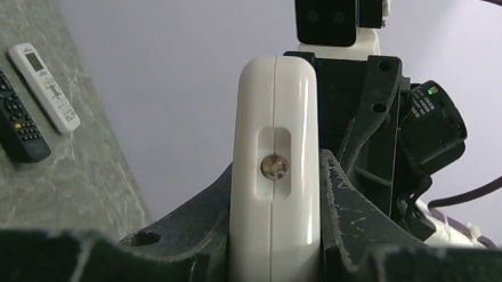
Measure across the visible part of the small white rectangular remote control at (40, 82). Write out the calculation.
Physical size ≈ 13.1 cm
Endpoints: (16, 44), (72, 130)
Apparent size = √((72 − 16)² + (130 − 44)²) = 103 px
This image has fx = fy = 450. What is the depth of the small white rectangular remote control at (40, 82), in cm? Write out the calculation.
Distance = focal length × physical size ÷ apparent size = 450 × 13.1 ÷ 103 = 57.2 cm
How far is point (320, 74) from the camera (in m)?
0.29
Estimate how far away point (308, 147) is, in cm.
8.6
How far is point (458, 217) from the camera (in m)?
0.91
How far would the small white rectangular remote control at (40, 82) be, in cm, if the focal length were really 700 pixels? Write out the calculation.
Distance = focal length × physical size ÷ apparent size = 700 × 13.1 ÷ 103 = 89.0 cm
